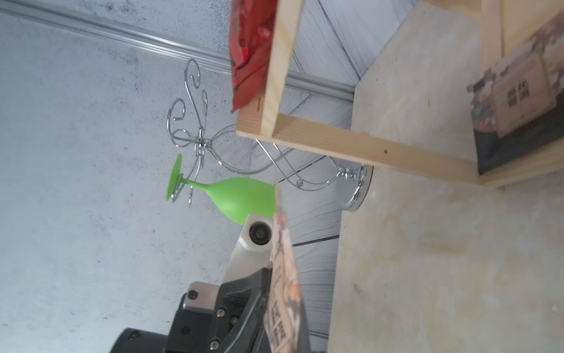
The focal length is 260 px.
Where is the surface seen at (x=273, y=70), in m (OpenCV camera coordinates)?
(-0.003, -0.047, 0.133)

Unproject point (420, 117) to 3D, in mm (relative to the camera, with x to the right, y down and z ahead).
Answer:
(193, -75, 355)

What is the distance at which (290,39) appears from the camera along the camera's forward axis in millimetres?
116

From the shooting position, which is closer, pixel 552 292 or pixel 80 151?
pixel 552 292

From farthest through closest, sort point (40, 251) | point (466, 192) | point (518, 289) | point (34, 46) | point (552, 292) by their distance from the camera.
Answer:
point (34, 46) > point (40, 251) > point (466, 192) > point (518, 289) > point (552, 292)

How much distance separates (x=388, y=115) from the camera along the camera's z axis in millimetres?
449

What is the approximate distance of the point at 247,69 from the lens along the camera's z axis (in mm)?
153

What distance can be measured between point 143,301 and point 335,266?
0.450m

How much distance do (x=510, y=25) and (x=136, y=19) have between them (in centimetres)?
69.4

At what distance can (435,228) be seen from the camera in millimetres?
282

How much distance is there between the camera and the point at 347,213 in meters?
0.560

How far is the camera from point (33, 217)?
586 millimetres

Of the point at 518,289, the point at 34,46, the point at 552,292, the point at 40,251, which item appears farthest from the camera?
the point at 34,46

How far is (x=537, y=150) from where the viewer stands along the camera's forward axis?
0.170m

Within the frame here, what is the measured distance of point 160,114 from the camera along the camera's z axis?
66.3 centimetres

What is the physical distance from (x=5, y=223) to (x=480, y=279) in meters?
0.838

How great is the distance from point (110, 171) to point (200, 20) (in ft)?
1.205

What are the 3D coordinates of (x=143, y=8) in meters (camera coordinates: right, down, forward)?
(-0.286, -0.322, 0.613)

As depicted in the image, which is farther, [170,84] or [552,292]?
[170,84]

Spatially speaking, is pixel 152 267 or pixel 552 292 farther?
pixel 152 267

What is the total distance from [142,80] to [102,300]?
1.563 feet

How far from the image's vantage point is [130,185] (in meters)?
0.623

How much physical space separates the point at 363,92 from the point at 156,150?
0.497 metres
